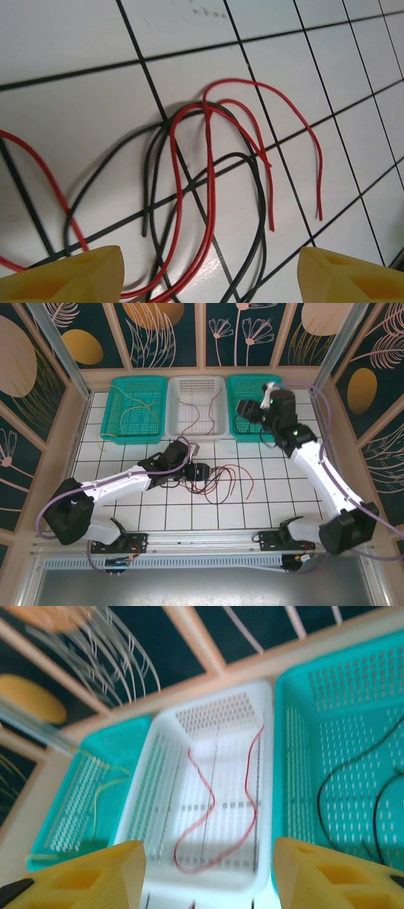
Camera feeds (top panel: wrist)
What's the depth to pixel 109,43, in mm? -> It's roughly 192 millimetres from the lens.
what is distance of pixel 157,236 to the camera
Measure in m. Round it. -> Around 0.19 metres.
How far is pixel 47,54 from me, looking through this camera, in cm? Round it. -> Depth: 17 centimetres.
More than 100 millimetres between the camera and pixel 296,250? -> Yes
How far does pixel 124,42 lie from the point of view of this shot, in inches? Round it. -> I'd estimate 8 inches.
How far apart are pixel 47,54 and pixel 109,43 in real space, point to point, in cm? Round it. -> Straight line: 4 centimetres.
